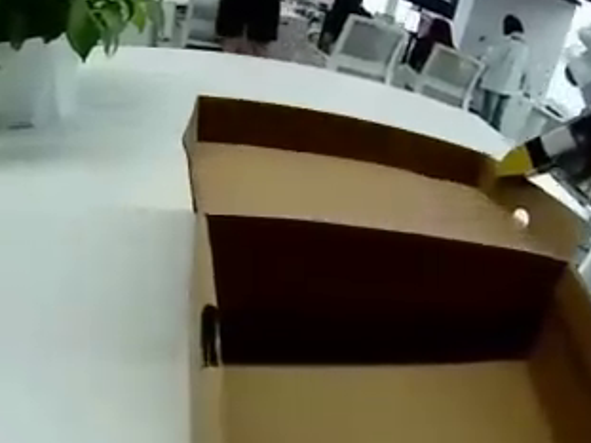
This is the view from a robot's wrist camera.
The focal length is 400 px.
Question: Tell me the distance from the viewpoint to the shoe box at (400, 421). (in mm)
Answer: Roughly 206 mm.

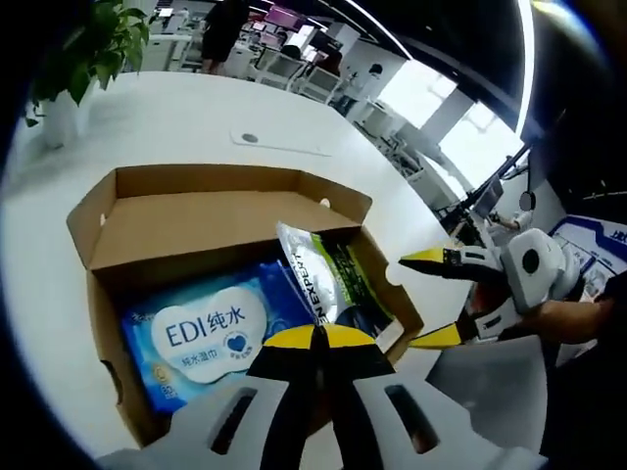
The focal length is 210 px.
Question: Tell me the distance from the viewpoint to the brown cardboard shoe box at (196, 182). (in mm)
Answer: Roughly 238 mm.

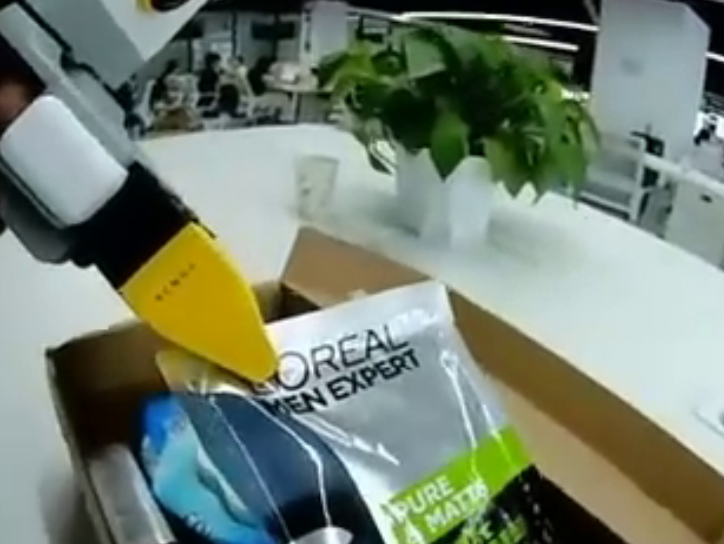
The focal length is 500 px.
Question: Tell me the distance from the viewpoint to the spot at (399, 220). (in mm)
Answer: Roughly 735 mm.

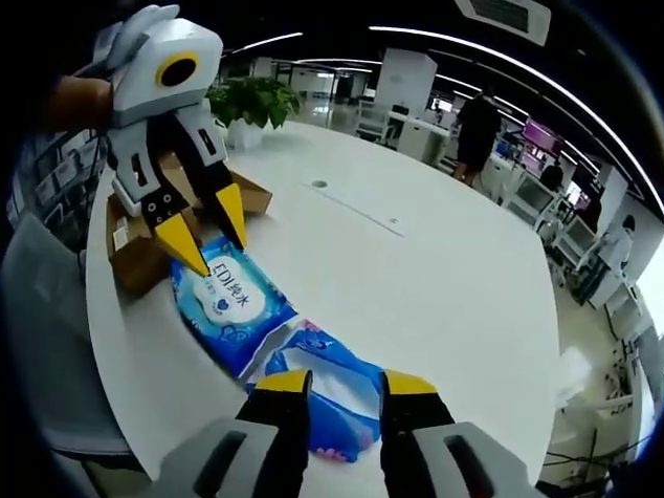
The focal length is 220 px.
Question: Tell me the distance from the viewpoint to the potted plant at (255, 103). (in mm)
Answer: Roughly 609 mm.

